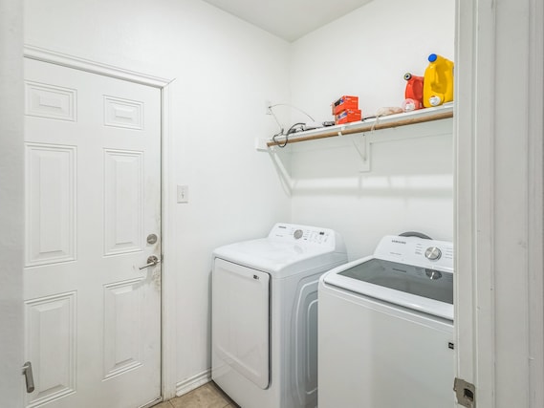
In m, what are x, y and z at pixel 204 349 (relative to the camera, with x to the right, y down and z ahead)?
(-0.50, 1.07, 2.02)

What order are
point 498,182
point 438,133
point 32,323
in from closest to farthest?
point 498,182, point 32,323, point 438,133

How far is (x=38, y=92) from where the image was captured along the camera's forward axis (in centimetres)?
142

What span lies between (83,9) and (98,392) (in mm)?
2202

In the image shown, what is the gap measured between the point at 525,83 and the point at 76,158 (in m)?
1.86

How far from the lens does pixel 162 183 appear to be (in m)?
1.84

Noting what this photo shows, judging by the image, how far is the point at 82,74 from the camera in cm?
154

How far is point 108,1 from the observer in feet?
5.24

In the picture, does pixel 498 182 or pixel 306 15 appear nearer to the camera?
pixel 498 182

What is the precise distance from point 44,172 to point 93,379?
121cm

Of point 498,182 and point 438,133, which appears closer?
point 498,182

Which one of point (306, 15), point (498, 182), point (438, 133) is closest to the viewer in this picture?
point (498, 182)

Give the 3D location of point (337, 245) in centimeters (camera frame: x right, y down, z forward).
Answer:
(45, 29, 191)

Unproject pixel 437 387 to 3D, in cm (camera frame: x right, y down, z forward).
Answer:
(61, 68, 102)

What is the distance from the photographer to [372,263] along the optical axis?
167 centimetres

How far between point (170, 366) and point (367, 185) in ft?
6.19

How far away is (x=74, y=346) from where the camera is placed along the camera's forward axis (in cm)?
152

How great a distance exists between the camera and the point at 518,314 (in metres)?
0.49

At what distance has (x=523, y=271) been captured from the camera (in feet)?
1.59

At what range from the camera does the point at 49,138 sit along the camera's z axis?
1.45m

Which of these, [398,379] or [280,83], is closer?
[398,379]

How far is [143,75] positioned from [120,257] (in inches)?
45.4

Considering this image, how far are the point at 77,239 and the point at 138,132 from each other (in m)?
0.73
